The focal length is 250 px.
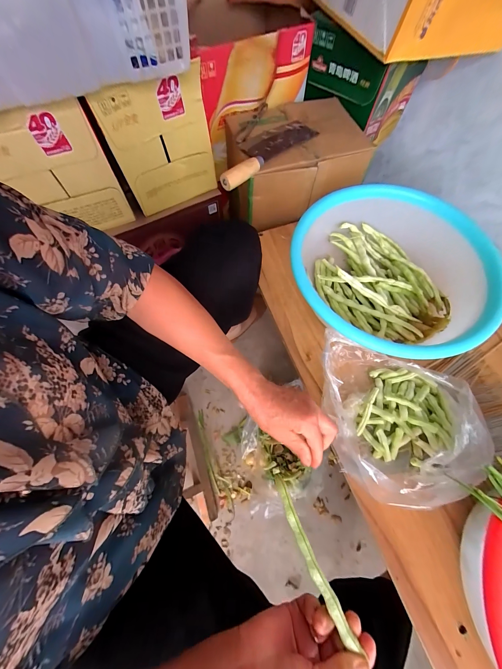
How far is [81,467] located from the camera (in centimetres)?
19.2

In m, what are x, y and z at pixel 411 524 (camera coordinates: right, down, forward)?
(0.245, 0.290, 0.380)

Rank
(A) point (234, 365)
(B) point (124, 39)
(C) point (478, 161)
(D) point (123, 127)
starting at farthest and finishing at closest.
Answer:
1. (C) point (478, 161)
2. (D) point (123, 127)
3. (B) point (124, 39)
4. (A) point (234, 365)

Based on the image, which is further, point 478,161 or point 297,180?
point 478,161

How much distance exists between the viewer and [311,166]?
0.54m

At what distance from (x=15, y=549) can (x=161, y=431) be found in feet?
0.74

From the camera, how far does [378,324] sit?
0.49 m

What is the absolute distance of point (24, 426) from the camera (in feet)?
0.59

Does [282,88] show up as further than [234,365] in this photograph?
Yes

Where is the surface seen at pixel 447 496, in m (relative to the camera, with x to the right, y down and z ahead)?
(0.269, 0.222, 0.340)

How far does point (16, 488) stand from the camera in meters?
0.16

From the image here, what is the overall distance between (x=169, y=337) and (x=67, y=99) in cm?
42.7

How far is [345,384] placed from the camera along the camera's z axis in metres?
0.46

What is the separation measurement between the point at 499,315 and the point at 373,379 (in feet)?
0.70

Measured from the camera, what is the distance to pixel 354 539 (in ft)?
2.05

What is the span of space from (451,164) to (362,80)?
1.217 ft

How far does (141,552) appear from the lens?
28.0 centimetres

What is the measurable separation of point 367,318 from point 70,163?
65.6cm

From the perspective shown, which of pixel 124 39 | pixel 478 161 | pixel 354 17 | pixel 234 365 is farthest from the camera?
pixel 478 161

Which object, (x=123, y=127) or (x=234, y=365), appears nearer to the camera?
(x=234, y=365)

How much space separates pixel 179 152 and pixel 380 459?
74.0cm

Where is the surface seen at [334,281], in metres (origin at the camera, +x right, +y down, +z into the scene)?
(0.175, -0.111, 0.523)

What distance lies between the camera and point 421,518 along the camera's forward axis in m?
0.38
